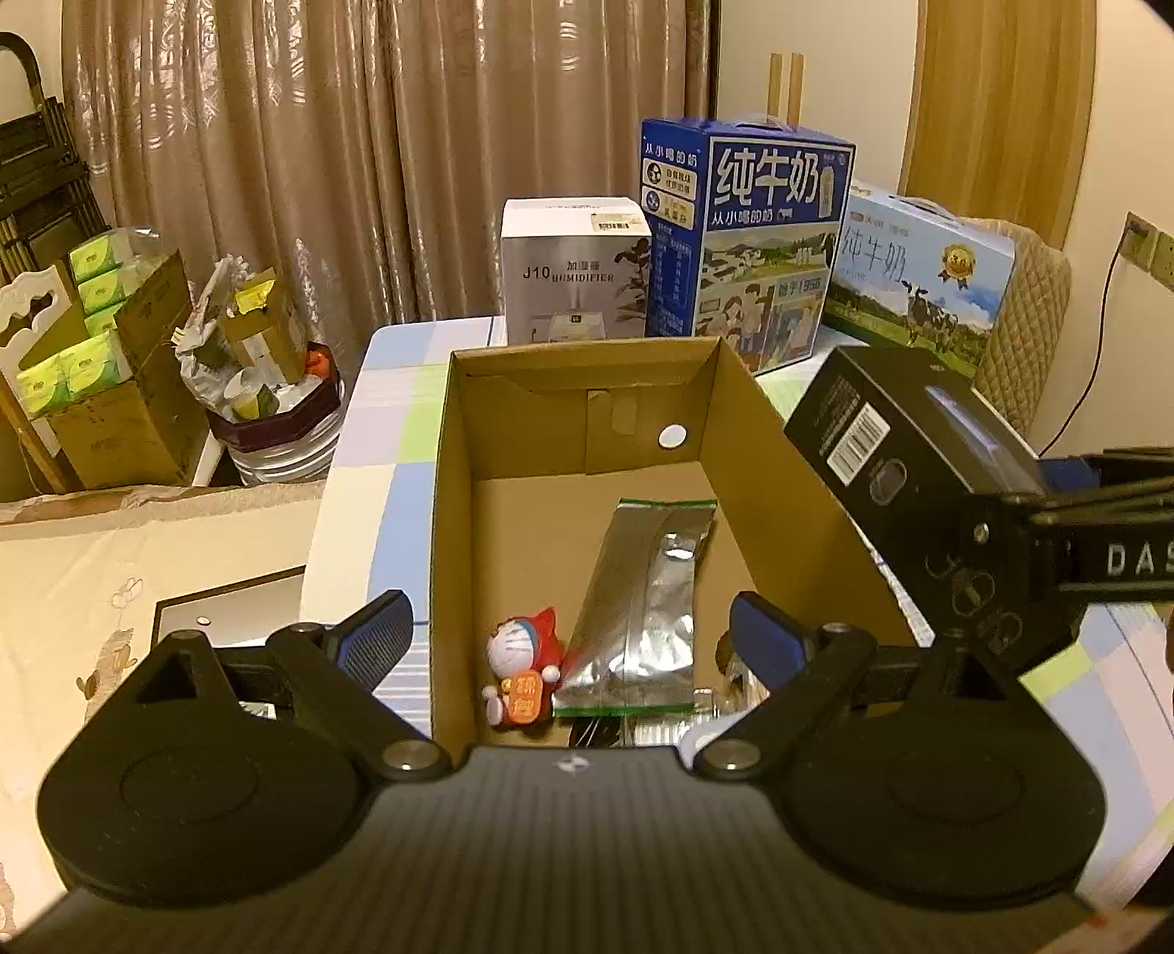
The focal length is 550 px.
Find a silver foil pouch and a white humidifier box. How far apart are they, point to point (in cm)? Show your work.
Silver foil pouch: at (638, 609), depth ≈ 31.7 cm
White humidifier box: at (576, 268), depth ≈ 46.5 cm
Offset in the image plane ≈ 26.2 cm
Depth offset = 46.5 - 31.7 = 14.8 cm
Straight-line distance = √(offset in the image plane² + depth offset²) = √(26.2² + 14.8²) = 30.1 cm
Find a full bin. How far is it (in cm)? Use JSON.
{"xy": [271, 411], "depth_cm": 94.2}
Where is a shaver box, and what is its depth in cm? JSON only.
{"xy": [902, 440], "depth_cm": 15.1}
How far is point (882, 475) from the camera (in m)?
0.158
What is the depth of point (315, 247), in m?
1.357
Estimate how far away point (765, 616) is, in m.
0.121
